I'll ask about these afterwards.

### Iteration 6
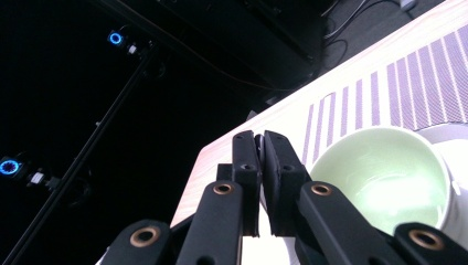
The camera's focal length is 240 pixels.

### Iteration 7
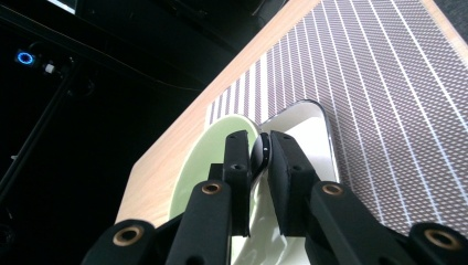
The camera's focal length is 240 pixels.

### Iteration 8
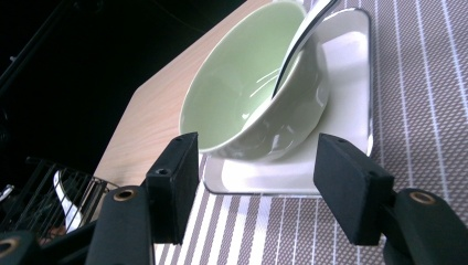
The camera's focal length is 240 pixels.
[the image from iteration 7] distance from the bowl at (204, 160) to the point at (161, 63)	55.1 inches.
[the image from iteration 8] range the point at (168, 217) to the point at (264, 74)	6.7 inches.
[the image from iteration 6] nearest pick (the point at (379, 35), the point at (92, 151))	The point at (92, 151).
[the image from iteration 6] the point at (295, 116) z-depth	17.9 inches.
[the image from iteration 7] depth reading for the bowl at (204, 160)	8.6 inches.
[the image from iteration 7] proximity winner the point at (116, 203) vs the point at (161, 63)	The point at (116, 203).
